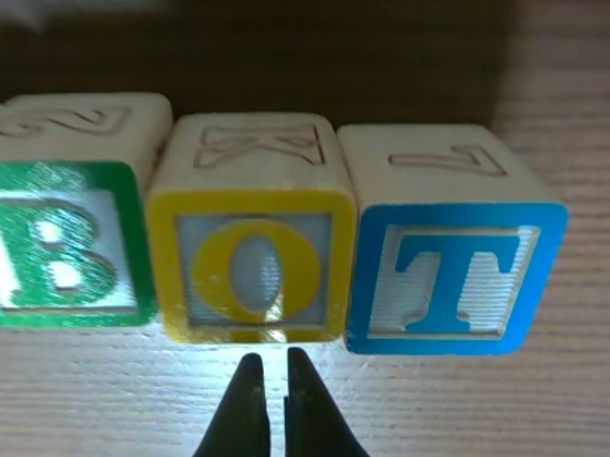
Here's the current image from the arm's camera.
If every pixel's y were replaced by height minus y, which side would the cube at (36, 182) land on, right or left?
[A] right [B] left
-> [B]
After mirroring the image horizontally, which of the two has the larger x coordinate, the block at (463, 219) or the cube at (36, 182)?
[A] the block [B] the cube
-> [B]
If I flick the block at (463, 219) sideways toward whichever left-or-right border of the image is farthest, does it go right or left?
[A] right [B] left
-> [B]
